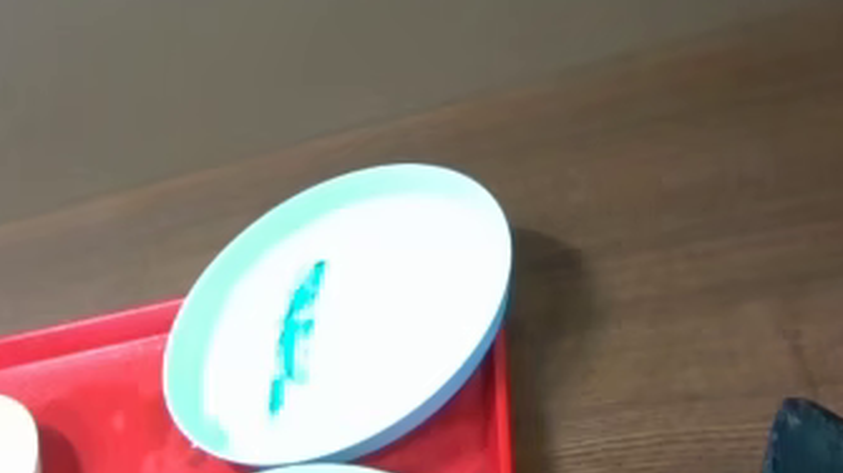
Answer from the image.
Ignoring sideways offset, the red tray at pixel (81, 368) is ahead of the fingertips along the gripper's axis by 0.287 m.
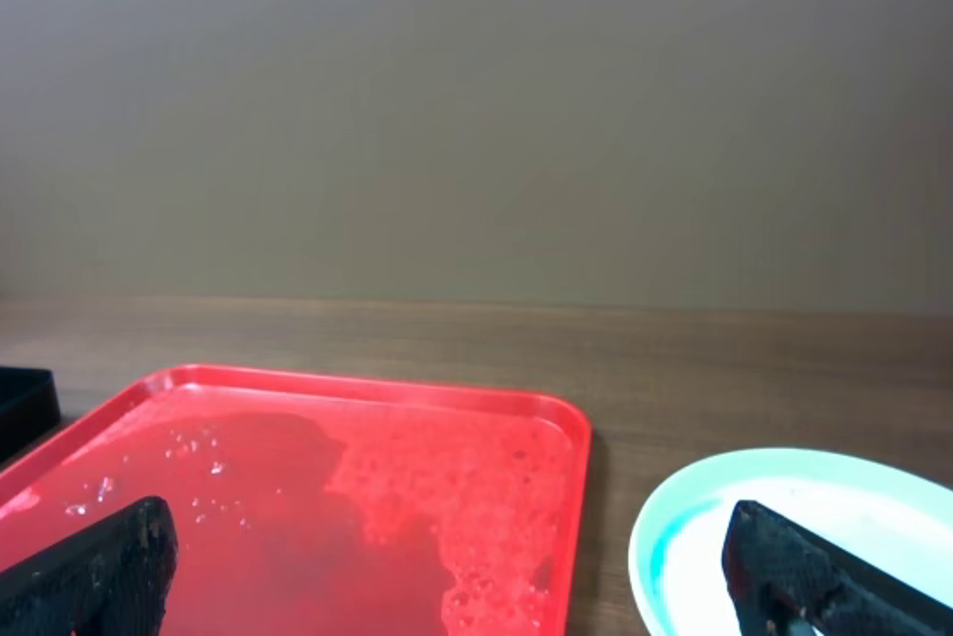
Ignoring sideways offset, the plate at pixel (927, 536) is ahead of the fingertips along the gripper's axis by 0.155 m.
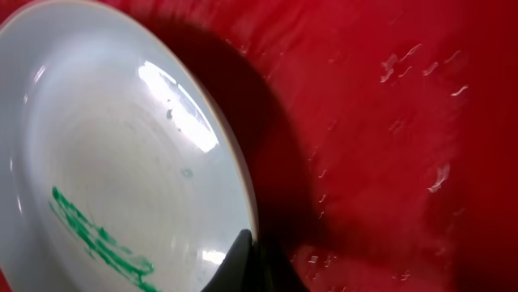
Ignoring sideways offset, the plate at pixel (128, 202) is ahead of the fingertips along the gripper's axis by 0.030 m.
